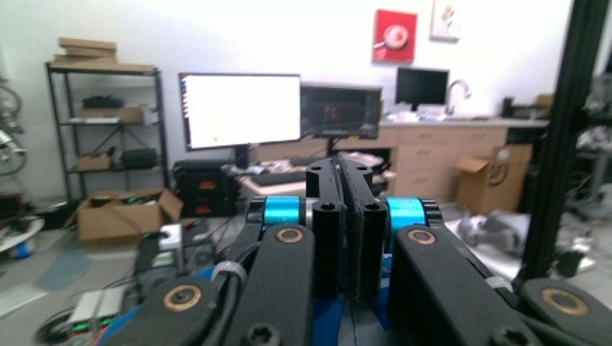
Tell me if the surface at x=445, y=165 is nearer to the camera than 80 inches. No.
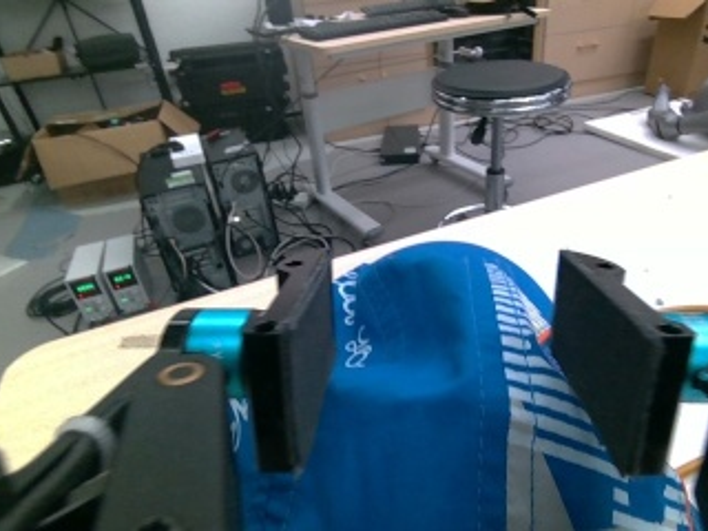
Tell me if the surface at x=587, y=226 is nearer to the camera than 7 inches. No.
